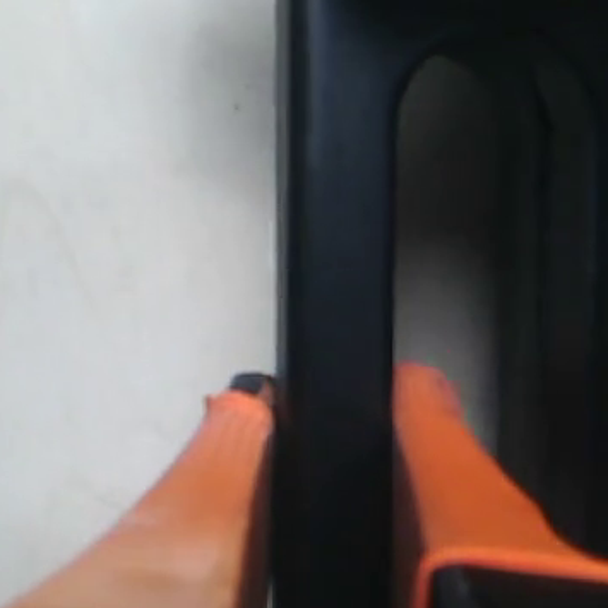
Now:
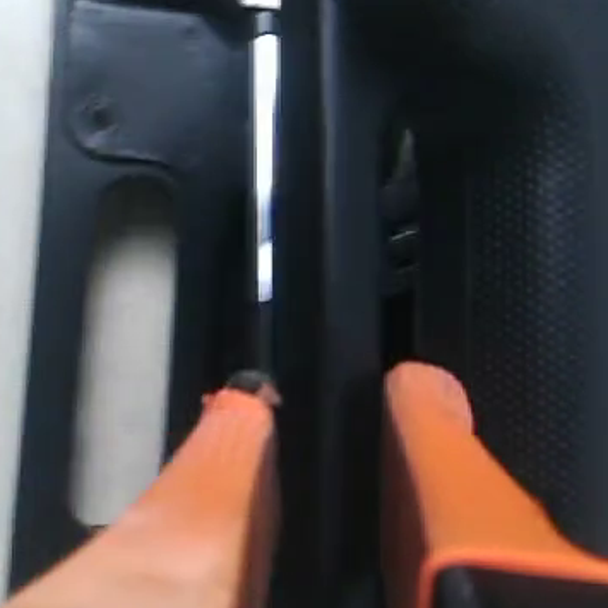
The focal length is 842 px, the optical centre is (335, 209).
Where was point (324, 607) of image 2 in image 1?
moved
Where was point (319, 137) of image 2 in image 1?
moved
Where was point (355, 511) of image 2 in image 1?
moved
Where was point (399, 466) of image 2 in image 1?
on the gripper
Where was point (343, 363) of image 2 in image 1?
moved
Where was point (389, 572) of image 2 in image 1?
on the gripper
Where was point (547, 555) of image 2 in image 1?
on the gripper
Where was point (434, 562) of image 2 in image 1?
on the gripper
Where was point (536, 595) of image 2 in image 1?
on the gripper
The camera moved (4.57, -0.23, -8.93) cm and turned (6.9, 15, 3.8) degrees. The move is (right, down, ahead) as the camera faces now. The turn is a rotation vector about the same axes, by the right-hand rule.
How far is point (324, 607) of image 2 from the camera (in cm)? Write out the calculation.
Same point in image 1: it moved, so can't triangulate
Estimated depth ≈ 10.8 cm
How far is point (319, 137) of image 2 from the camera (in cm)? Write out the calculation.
Same point in image 1: it moved, so can't triangulate
Estimated depth ≈ 11.5 cm
